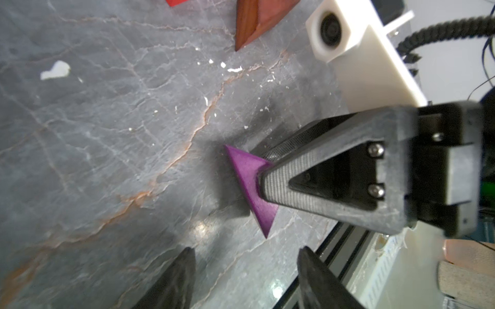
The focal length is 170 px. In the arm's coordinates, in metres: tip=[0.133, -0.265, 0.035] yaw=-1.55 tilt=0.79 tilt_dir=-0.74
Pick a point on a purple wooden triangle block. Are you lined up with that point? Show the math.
Purple wooden triangle block: pixel (247, 176)
Spot straight below the gripper: (222, 238)
Gap right in the image ~ 0.000 m
Gap up in the image ~ 0.040 m
Image right, in the arm's axes = (cos(yaw), sin(yaw)) = (cos(-1.55), sin(-1.55)) = (0.021, -1.000)
Image up, in the arm's axes = (-sin(yaw), cos(yaw)) = (1.000, 0.021)
Move = gap right * image right + gap up * image up = 0.000 * (0.021, -1.000) + 0.040 * (1.000, 0.021) = (0.040, 0.001) m
Goal = tip + move = (0.133, -0.265) + (0.040, 0.001) = (0.173, -0.264) m
Length of the move = sqrt(0.040**2 + 0.001**2) = 0.040 m
Lined up (within 0.02 m)? 0.040 >= 0.02, so no
